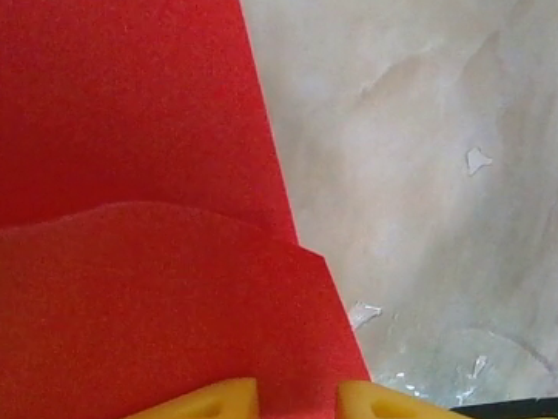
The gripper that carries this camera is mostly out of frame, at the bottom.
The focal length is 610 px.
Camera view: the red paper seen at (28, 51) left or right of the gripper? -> left
